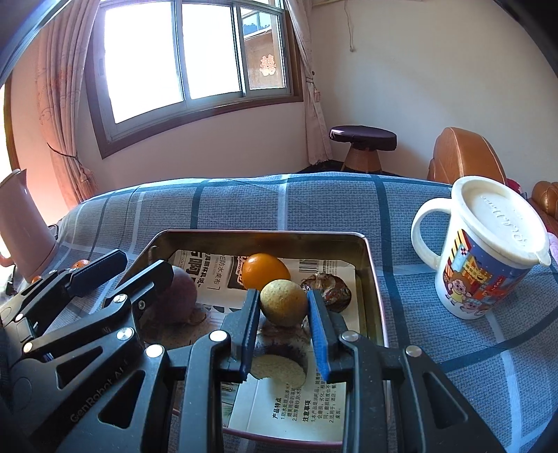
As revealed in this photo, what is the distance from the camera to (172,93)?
1.001m

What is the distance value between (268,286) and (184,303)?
8.5 centimetres

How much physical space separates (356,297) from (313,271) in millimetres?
46

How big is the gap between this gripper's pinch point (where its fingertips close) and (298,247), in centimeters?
6.8

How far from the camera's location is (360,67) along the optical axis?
1516 mm

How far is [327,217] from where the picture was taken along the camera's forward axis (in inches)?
8.22

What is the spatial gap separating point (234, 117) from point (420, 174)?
73.30 inches

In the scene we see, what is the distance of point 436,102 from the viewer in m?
1.289

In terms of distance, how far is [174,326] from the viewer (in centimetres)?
16.0

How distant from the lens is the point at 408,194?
198 mm

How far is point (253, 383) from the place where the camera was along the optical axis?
121mm

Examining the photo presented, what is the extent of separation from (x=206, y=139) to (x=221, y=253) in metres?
1.333

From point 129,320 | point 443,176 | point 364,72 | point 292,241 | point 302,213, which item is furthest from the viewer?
point 364,72

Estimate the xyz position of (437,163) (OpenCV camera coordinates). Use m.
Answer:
(1.131, -0.555, 1.171)

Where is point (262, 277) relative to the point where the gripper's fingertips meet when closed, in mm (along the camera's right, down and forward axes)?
(-16, -7, 38)

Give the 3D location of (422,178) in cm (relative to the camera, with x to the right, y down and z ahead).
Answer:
(148.0, -64.2, 183.4)

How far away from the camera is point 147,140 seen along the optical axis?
94.6cm

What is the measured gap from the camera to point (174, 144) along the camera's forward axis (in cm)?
109.6

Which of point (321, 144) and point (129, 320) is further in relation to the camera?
point (321, 144)

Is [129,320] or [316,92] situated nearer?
[129,320]

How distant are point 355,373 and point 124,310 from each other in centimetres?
10.1

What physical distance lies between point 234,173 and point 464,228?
1.615 m

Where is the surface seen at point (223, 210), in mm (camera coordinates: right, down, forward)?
(-65, -33, 231)

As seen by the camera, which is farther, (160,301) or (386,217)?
(386,217)

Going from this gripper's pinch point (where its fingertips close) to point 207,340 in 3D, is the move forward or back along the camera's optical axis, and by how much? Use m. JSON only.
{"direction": "back", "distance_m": 0.056}

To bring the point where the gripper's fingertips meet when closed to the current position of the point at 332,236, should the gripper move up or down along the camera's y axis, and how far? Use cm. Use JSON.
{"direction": "up", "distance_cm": 3.9}

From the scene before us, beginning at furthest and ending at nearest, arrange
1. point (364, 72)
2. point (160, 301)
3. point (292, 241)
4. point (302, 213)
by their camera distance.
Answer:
point (364, 72)
point (302, 213)
point (292, 241)
point (160, 301)
